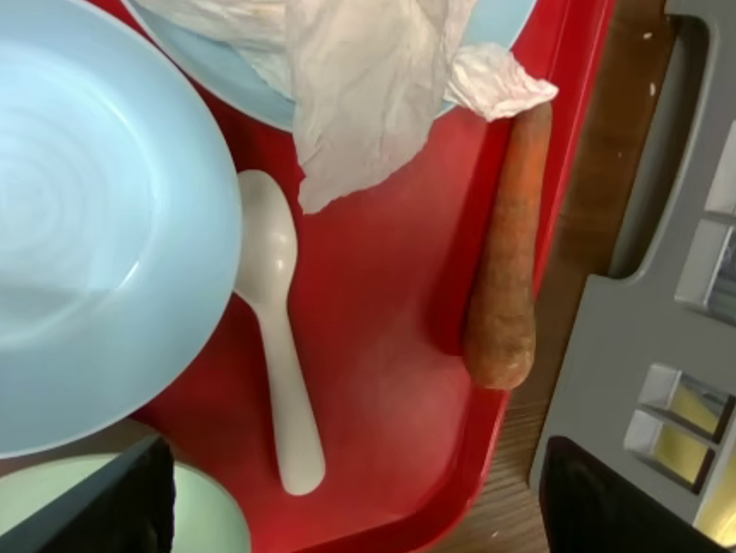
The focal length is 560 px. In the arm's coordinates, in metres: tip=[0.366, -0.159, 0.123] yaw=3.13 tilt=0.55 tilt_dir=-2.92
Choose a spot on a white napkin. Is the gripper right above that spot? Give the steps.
White napkin: pixel (344, 26)
Where the gripper would land: (208, 295)
Offset right in the image ≈ 0.049 m
Offset up in the image ≈ 0.078 m
Image right, in the arm's axes = (cos(yaw), sin(yaw)) = (cos(3.13), sin(3.13)) = (-1.000, 0.012)
Image up, in the arm's axes = (-sin(yaw), cos(yaw)) = (-0.012, -1.000)
Move = offset right * image right + offset up * image up = 0.049 * (-1.000, 0.012) + 0.078 * (-0.012, -1.000) = (-0.050, -0.077) m
Target = tip + move = (0.366, -0.159) + (-0.050, -0.077) = (0.316, -0.236) m
Distance to move = sqrt((-0.050)^2 + (-0.077)^2) = 0.092 m
Lined up (within 0.02 m)? 0.092 >= 0.02, so no
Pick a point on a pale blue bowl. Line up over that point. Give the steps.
Pale blue bowl: pixel (28, 192)
Where the gripper would land: (208, 295)
Offset right in the image ≈ -0.042 m
Offset up in the image ≈ 0.030 m
Image right, in the arm's axes = (cos(yaw), sin(yaw)) = (cos(3.13), sin(3.13)) = (-1.000, 0.012)
Image up, in the arm's axes = (-sin(yaw), cos(yaw)) = (-0.012, -1.000)
Move = offset right * image right + offset up * image up = -0.042 * (-1.000, 0.012) + 0.030 * (-0.012, -1.000) = (0.042, -0.031) m
Target = tip + move = (0.366, -0.159) + (0.042, -0.031) = (0.408, -0.190) m
Distance to move = sqrt(0.042^2 + (-0.031)^2) = 0.052 m
Lined up before moving (within 0.02 m)? 0.052 >= 0.02, so no
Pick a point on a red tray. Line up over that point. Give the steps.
Red tray: pixel (408, 422)
Where the gripper would land: (208, 295)
Offset right in the image ≈ 0.112 m
Offset up in the image ≈ -0.112 m
Image right, in the arm's axes = (cos(yaw), sin(yaw)) = (cos(3.13), sin(3.13)) = (-1.000, 0.012)
Image up, in the arm's axes = (-sin(yaw), cos(yaw)) = (-0.012, -1.000)
Move = offset right * image right + offset up * image up = 0.112 * (-1.000, 0.012) + (-0.112) * (-0.012, -1.000) = (-0.111, 0.113) m
Target = tip + move = (0.366, -0.159) + (-0.111, 0.113) = (0.255, -0.046) m
Distance to move = sqrt((-0.111)^2 + 0.113^2) = 0.158 m
Lined up before moving (within 0.02 m)? 0.158 >= 0.02, so no
